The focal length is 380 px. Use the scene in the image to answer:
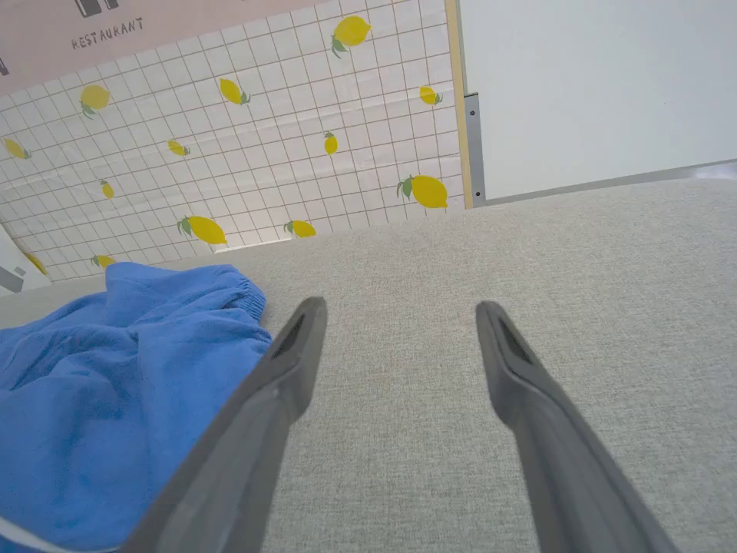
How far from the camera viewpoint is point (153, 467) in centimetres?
18.4

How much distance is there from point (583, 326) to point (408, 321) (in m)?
0.110

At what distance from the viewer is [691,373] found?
0.186 m

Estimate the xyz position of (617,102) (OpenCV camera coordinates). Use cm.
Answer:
(62.5, -43.6, 90.8)

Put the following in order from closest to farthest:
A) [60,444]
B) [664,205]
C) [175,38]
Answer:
[60,444] → [664,205] → [175,38]

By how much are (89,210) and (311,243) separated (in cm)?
89.2

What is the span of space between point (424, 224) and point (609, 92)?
0.824 metres

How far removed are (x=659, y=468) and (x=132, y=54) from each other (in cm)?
103.8

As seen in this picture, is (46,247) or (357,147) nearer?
(357,147)

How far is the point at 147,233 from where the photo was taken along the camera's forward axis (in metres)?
1.032

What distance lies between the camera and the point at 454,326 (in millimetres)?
251

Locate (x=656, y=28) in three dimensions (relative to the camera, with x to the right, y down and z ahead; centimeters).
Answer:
(66.2, -57.2, 81.5)

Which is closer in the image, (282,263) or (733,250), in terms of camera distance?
(733,250)

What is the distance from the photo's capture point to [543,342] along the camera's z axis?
223 mm

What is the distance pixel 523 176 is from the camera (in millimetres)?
1030

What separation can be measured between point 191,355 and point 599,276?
0.901 feet

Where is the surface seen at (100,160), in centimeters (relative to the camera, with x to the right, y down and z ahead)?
(-63.9, -27.9, 92.8)

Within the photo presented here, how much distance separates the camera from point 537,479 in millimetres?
68

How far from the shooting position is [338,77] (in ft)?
2.574

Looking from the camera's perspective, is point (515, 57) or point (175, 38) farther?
point (515, 57)

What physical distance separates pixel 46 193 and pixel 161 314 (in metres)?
0.989

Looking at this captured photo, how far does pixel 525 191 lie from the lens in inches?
41.09

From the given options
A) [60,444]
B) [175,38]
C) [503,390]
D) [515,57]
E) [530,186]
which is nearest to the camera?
[503,390]
